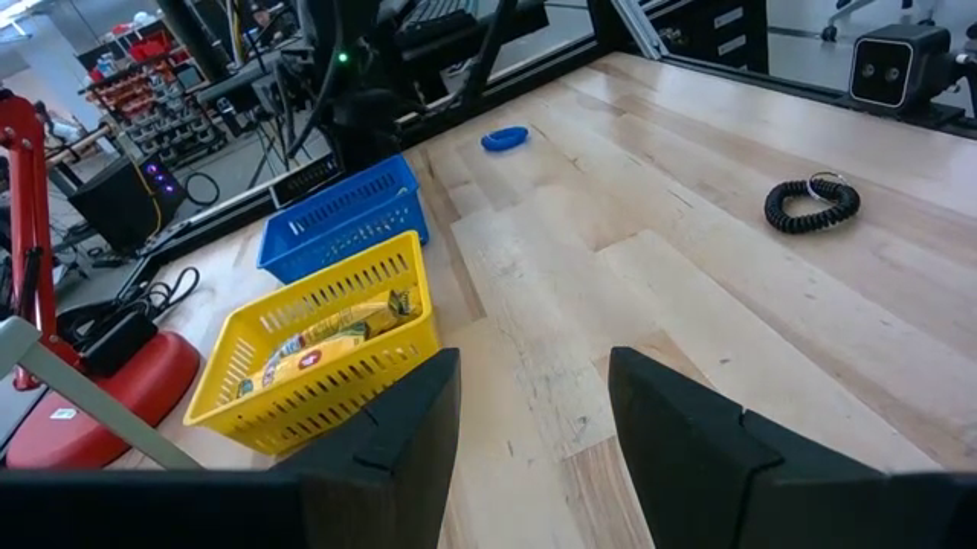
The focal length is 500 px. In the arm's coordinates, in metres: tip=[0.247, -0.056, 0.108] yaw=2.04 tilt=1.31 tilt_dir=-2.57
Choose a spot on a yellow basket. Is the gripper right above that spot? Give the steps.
Yellow basket: at (290, 412)
Going straight down, the gripper lands: below the picture
Offset right in the picture: about -0.175 m
Offset up in the picture: about 0.109 m
Picture right, in the arm's axes = (cos(yaw), sin(yaw)) = (cos(2.04), sin(2.04)) = (-0.452, 0.892)
Picture up, in the arm's axes = (-sin(yaw), cos(yaw)) = (-0.892, -0.452)
Move = offset right * picture right + offset up * picture up = -0.175 * (-0.452, 0.892) + 0.109 * (-0.892, -0.452) = (-0.018, -0.205) m
Goal = tip + move = (0.247, -0.056) + (-0.018, -0.205) = (0.229, -0.261) m
Length of the move = sqrt((-0.018)^2 + (-0.205)^2) = 0.206 m
Lined up (within 0.02 m)? 0.206 >= 0.02, so no
